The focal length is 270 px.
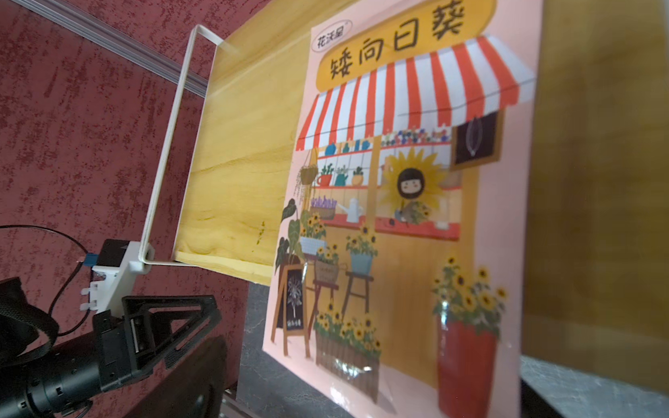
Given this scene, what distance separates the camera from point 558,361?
69mm

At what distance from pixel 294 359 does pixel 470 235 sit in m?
0.090

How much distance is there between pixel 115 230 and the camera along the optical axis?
0.571m

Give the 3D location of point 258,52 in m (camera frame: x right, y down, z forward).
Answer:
(-0.059, -0.113, 0.206)

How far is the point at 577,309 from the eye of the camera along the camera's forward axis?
0.068 meters

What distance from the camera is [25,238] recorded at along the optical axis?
47.3cm

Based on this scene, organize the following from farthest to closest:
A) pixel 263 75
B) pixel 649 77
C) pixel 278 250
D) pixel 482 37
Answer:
1. pixel 263 75
2. pixel 278 250
3. pixel 482 37
4. pixel 649 77

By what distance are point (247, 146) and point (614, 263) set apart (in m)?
0.187

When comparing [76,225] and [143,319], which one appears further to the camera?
[76,225]

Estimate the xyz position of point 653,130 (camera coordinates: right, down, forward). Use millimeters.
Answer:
(77, -18, 64)

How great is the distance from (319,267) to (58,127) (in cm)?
67.1

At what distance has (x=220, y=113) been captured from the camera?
0.231m

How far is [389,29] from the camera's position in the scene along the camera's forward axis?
4.71 inches

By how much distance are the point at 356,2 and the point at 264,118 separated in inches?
3.34

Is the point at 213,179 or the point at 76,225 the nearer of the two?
the point at 213,179

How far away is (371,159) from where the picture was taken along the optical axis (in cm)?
11.3

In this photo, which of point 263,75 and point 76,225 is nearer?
point 263,75

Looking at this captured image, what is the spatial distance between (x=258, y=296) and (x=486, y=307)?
68.0 cm

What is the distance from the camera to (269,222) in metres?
0.157

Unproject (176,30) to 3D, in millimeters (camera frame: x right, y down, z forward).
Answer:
(-336, -355, 567)

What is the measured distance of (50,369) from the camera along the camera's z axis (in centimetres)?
25.0

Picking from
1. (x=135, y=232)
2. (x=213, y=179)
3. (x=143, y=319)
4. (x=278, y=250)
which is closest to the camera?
(x=278, y=250)

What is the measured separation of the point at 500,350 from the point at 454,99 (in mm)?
73
